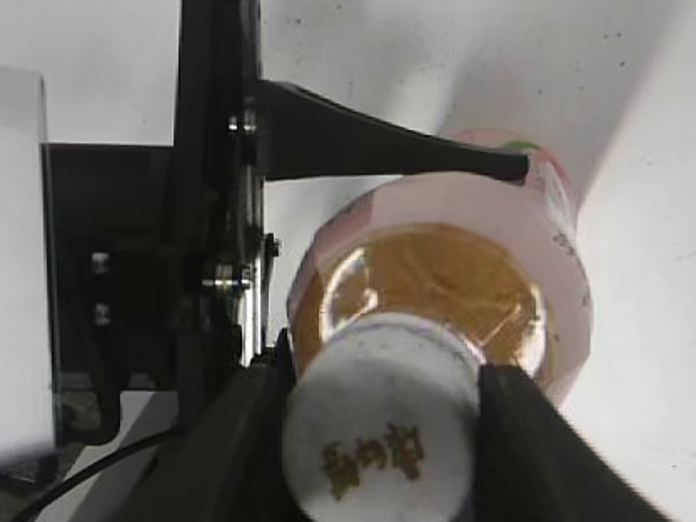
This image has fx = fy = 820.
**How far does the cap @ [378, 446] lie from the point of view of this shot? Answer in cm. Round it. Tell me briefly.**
From the lens, the cap @ [378, 446] is about 11 centimetres away.

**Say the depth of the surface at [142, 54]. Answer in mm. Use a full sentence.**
The surface at [142, 54] lies at roughly 343 millimetres from the camera.

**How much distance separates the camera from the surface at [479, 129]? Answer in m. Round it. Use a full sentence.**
From the viewpoint of this photo, the surface at [479, 129] is 0.32 metres away.

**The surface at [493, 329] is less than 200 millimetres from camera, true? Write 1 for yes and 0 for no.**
1

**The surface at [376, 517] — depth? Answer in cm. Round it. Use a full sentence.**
In camera coordinates, the surface at [376, 517] has a depth of 12 centimetres.

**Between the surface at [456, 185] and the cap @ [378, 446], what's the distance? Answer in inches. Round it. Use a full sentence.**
In the real scene, the surface at [456, 185] and the cap @ [378, 446] are separated by 3 inches, point to point.

